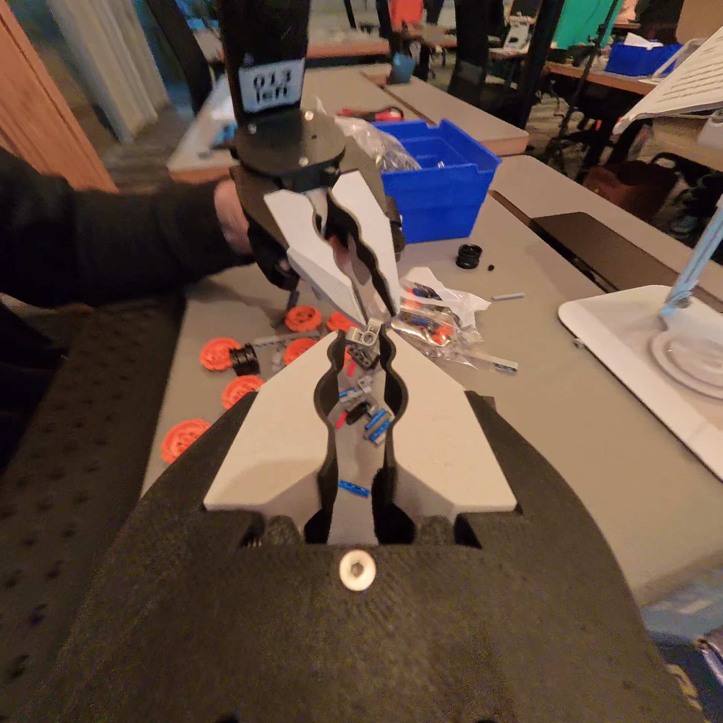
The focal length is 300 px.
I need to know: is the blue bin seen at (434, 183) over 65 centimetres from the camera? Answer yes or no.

no

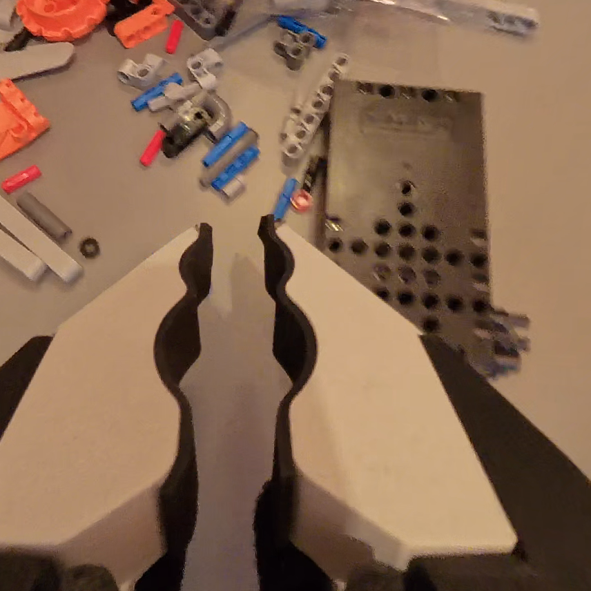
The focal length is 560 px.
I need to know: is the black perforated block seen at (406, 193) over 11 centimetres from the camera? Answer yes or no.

yes

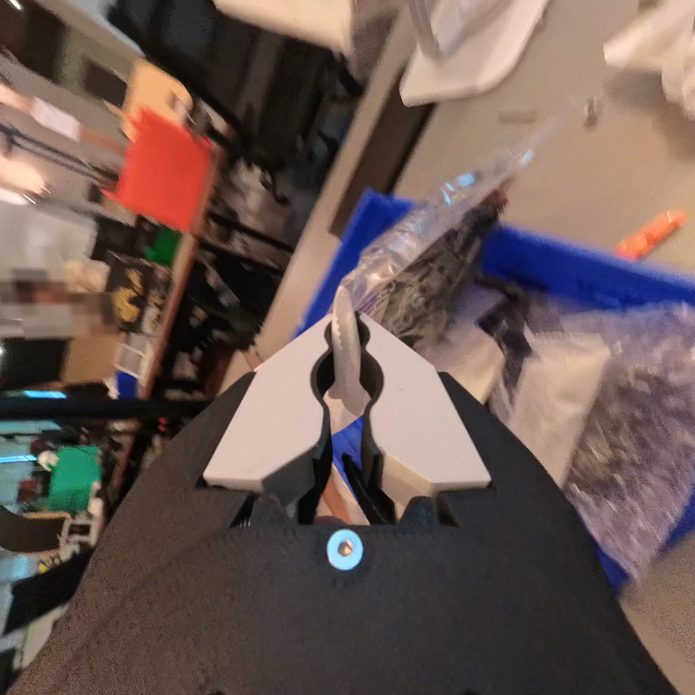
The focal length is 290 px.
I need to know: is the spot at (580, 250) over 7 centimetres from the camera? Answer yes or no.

yes

